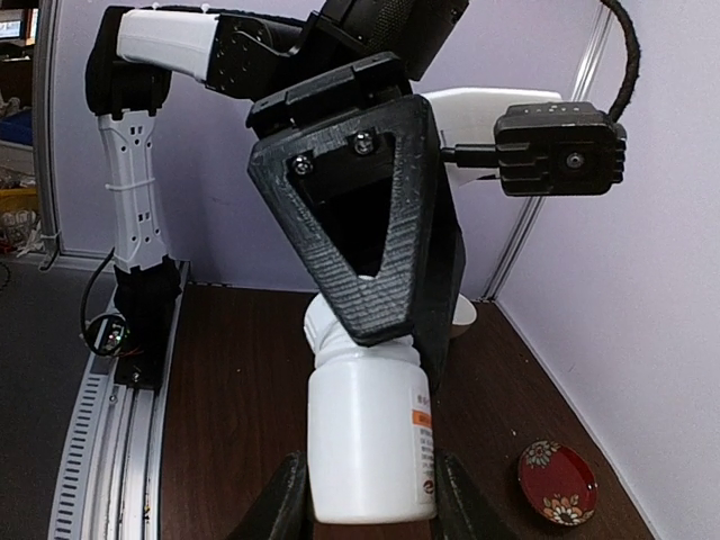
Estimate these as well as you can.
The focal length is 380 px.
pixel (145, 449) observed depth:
0.373 meters.
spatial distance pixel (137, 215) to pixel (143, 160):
0.066 meters.
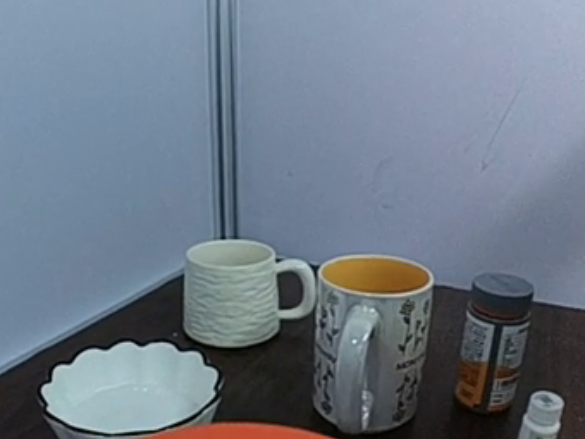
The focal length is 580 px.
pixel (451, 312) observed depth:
0.647 meters.
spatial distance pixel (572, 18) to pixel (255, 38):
0.448 meters.
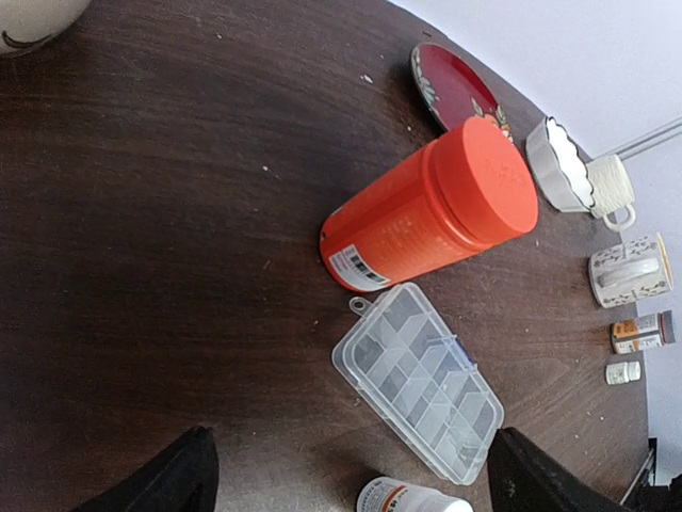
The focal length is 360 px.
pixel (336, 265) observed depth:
0.190 meters.
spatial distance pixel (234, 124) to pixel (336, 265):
0.102 meters.
